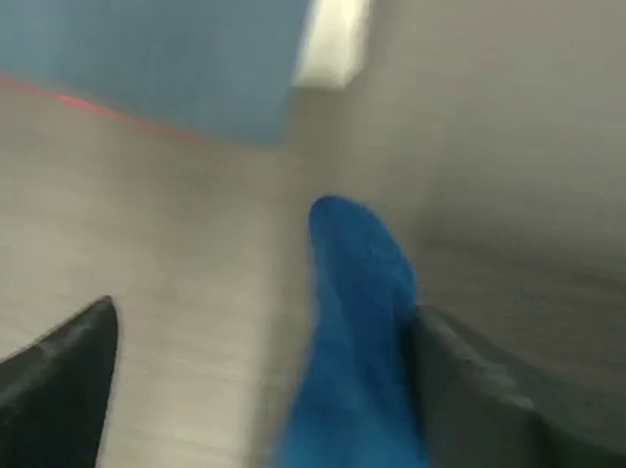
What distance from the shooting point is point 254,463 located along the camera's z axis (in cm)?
42.3

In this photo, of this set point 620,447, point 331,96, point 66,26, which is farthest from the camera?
point 331,96

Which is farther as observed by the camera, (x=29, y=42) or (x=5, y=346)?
(x=5, y=346)

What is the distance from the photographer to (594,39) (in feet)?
1.349

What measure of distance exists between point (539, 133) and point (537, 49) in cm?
5.1

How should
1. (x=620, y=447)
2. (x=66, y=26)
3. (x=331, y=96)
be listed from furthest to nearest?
(x=331, y=96) → (x=66, y=26) → (x=620, y=447)

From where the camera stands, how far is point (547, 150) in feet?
1.362

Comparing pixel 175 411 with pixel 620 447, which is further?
pixel 175 411

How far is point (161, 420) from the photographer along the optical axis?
1.374ft

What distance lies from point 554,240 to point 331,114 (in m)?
0.161

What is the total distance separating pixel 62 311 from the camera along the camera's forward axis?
0.411 metres

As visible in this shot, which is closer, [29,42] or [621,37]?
[29,42]

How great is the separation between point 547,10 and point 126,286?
312mm

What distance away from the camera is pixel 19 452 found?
84 millimetres

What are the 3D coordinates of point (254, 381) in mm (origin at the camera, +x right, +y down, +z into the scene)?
(-38, 94, 419)

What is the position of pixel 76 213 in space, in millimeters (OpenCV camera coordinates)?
(-149, -13, 407)

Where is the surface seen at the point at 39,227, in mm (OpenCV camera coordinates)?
(-172, -4, 407)

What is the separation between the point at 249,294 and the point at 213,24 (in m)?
0.176

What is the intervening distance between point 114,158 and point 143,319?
0.338 feet

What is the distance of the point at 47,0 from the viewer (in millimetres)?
290

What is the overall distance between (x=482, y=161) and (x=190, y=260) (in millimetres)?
192

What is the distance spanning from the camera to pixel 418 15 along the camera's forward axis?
16.01 inches

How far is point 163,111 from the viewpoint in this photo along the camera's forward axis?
1.002 feet
